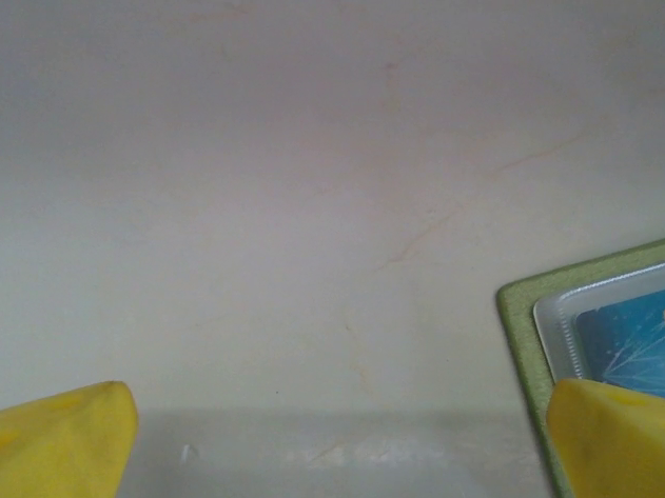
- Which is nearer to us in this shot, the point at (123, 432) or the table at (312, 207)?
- The point at (123, 432).
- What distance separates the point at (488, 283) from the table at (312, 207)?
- 0.057 meters.
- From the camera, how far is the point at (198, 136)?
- 0.125 meters.
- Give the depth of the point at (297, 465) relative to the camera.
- 0.124 meters.
